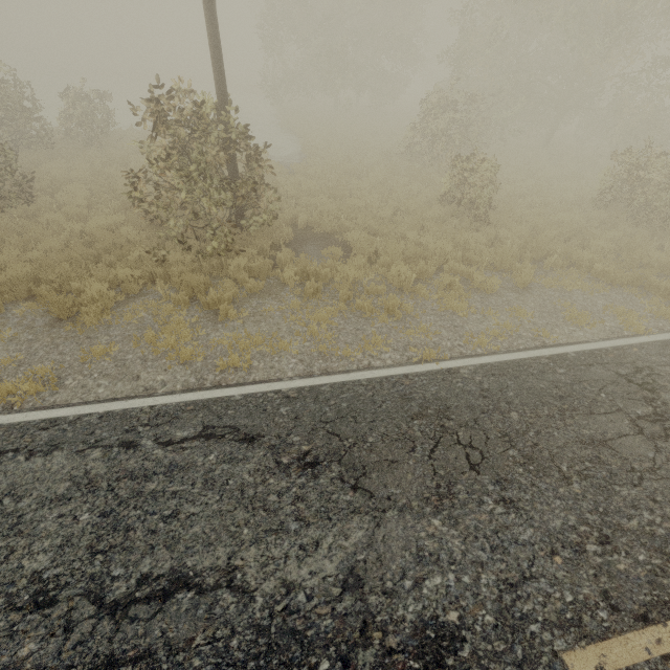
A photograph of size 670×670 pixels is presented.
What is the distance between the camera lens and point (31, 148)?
1631 cm

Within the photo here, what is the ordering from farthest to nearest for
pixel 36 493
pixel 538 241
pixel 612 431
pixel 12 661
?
pixel 538 241 → pixel 612 431 → pixel 36 493 → pixel 12 661

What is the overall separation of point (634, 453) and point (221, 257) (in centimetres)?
872

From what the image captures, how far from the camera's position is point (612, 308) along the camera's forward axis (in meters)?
7.48

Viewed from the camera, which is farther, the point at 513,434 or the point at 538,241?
the point at 538,241

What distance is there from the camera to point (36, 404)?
492cm

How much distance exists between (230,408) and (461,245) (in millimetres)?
7658

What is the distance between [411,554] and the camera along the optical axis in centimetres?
340

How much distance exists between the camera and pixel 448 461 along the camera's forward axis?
4.23 m

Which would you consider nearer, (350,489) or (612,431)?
(350,489)

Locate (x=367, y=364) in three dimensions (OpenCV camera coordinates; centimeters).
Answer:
(57, 52, 580)

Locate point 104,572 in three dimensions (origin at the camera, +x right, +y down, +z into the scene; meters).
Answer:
(-2.21, 2.27, 3.21)

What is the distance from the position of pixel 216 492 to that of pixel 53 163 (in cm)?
1640

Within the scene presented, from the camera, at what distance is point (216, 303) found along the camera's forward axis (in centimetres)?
694

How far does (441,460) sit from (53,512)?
4.44 m

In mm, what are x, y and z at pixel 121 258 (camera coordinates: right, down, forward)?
(-5256, -1899, 8266)

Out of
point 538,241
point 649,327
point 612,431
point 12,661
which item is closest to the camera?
point 12,661

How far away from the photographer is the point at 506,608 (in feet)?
10.1

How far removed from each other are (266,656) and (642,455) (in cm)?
496

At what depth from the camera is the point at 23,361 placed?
5.64 metres

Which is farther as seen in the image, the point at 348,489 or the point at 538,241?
the point at 538,241

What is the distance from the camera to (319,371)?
5648 mm

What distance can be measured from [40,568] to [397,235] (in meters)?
10.1
